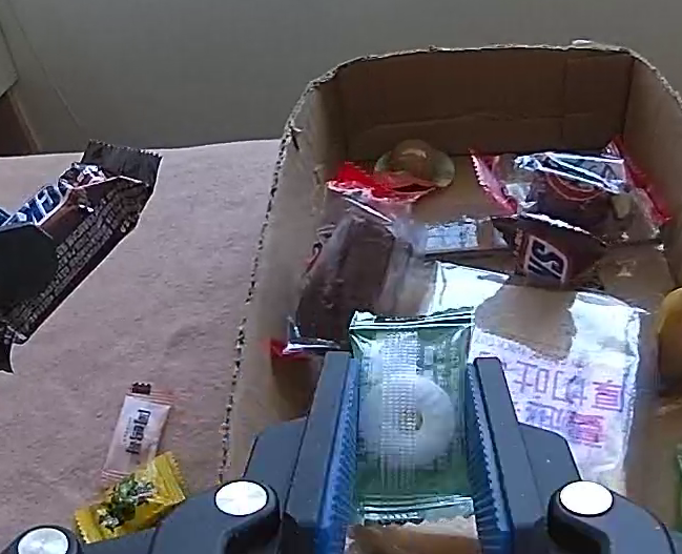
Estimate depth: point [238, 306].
0.299 meters
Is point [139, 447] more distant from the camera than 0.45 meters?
no
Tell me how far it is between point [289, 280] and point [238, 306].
0.064 meters
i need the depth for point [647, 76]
0.278 meters
